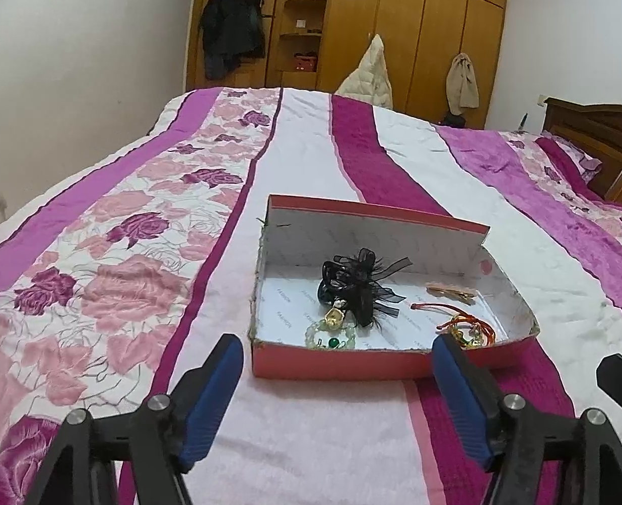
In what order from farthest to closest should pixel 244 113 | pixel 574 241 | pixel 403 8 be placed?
pixel 403 8, pixel 244 113, pixel 574 241

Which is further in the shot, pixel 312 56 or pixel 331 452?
pixel 312 56

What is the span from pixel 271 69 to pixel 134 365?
3075 mm

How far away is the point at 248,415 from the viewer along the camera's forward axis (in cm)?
20.1

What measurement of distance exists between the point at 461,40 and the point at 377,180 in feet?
8.030

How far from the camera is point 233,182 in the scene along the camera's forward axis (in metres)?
0.559

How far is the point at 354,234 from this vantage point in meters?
0.346

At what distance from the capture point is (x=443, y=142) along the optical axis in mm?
1095

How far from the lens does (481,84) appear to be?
219.8 centimetres

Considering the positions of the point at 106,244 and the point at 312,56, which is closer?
the point at 106,244

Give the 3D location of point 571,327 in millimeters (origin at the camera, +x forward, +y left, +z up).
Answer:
(296, -347, -99)

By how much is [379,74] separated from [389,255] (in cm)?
236.0

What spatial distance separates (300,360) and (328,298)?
97 millimetres

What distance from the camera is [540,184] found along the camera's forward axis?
100.7cm

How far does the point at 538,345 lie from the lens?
27.7cm

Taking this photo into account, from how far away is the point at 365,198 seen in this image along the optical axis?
1.837ft

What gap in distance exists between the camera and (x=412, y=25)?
1974 mm

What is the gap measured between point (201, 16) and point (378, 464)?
3.499 m

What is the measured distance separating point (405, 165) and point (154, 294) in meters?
0.765

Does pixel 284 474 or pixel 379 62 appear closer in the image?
pixel 284 474

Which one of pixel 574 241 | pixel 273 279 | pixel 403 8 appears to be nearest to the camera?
pixel 273 279

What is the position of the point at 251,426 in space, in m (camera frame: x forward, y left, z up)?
(0.193, 0.045, -0.123)

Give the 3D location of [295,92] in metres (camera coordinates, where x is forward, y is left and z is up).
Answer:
(1.159, 0.074, 0.660)
